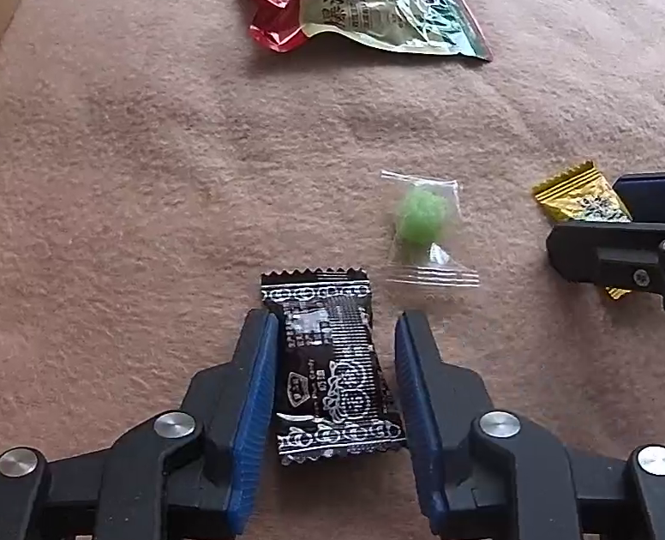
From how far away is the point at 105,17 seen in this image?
172 mm

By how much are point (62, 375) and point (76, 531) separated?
0.054 meters

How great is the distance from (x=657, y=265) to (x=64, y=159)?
6.59 inches

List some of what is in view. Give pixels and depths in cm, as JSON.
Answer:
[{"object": "blanket", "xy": [142, 170], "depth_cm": 14.6}, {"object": "green candy", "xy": [421, 221], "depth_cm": 14.2}, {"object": "black candy", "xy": [335, 384], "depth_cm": 11.9}]

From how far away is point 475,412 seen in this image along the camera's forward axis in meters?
0.088

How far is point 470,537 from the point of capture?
0.073 metres

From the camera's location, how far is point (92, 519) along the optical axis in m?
0.069

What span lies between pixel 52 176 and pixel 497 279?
5.28 inches

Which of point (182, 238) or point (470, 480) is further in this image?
point (182, 238)

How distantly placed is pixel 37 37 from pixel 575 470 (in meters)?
0.210

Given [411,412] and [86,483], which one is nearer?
[86,483]

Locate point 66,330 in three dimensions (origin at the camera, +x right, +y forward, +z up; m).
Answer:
(-0.066, 0.120, -0.017)

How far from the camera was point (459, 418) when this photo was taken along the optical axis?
8.6cm

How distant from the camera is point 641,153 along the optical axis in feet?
0.602

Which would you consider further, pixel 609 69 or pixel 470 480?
pixel 609 69

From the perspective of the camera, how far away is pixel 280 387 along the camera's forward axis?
0.389 ft

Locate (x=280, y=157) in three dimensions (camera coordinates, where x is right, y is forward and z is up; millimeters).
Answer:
(-16, 155, 34)

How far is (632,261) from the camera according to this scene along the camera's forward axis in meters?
0.120
